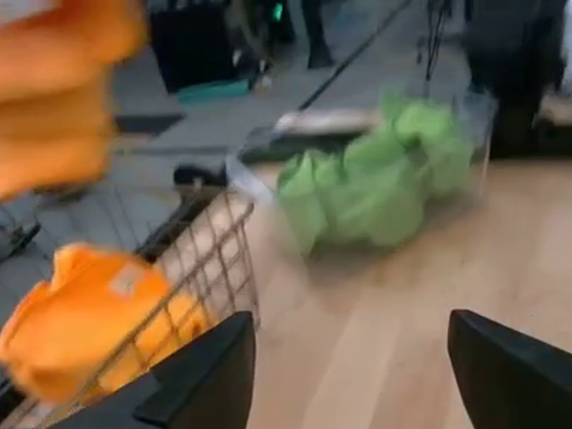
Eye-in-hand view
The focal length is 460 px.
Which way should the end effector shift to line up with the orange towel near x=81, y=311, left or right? My answer: left.
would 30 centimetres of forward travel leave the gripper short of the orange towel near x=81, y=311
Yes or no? no
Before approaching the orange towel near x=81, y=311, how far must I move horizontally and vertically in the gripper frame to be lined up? Shift 19.3 centimetres left and 10.8 centimetres down.
